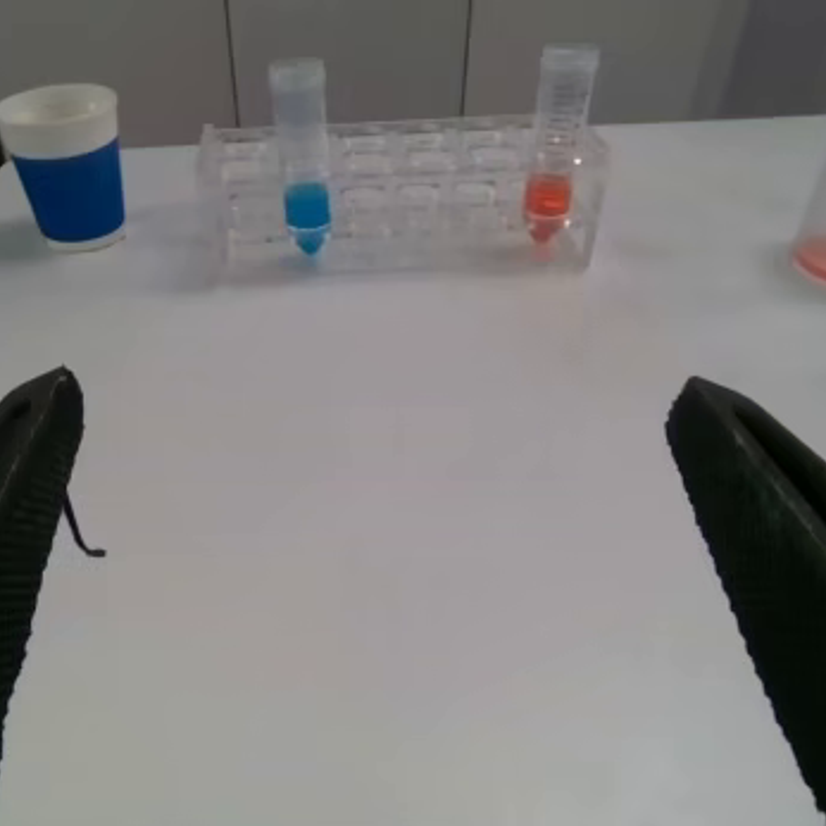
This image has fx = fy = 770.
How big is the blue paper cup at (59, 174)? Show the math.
Real size ≈ 10.6 cm
Opposite edges: (53, 87), (65, 249)
Apparent size = √((65 − 53)² + (249 − 87)²) = 162 px
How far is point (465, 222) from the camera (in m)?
0.467
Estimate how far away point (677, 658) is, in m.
0.274
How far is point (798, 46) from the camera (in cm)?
116.8
